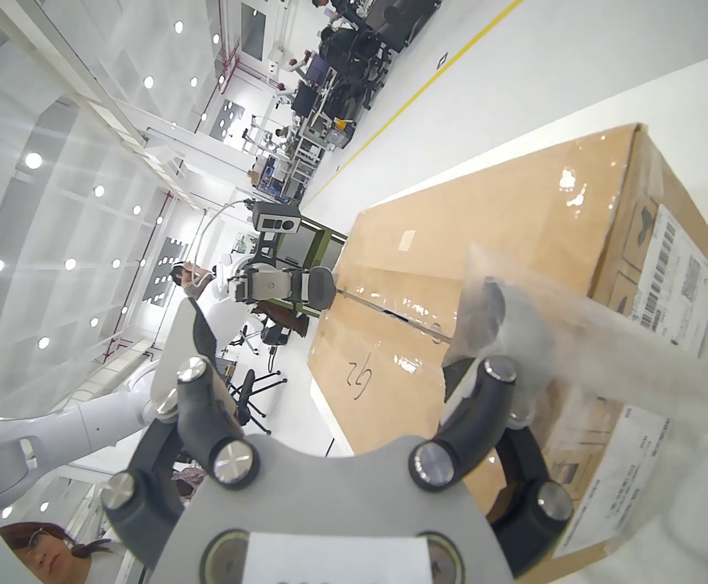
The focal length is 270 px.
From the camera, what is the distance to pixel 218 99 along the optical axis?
5.843 m

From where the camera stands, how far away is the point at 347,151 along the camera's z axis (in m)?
4.195

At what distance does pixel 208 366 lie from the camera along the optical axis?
83mm

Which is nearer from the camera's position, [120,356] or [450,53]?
[450,53]

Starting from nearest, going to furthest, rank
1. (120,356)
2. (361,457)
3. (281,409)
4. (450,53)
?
(361,457), (450,53), (281,409), (120,356)

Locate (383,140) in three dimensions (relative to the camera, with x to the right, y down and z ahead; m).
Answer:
(0.490, -1.622, 2.971)

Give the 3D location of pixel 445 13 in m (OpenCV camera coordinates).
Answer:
(1.123, -2.819, 2.536)

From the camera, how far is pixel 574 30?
1053mm

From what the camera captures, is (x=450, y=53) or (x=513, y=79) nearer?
(x=513, y=79)

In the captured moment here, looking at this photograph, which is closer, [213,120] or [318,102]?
[318,102]

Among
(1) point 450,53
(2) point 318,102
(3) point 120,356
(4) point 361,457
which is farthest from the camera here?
(3) point 120,356

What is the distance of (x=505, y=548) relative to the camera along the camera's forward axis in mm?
54

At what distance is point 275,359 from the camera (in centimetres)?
372.7

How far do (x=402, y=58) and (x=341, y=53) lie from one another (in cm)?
88.6

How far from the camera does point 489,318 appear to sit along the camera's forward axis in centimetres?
8.4

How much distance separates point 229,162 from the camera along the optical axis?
5.309m

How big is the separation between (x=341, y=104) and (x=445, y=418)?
16.185 feet

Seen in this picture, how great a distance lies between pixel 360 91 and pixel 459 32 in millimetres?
2045

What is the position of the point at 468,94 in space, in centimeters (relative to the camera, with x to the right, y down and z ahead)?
(88.4, -127.9, 171.4)

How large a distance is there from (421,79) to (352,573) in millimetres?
3387

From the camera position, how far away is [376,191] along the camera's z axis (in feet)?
8.635

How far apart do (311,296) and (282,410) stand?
9.273 ft
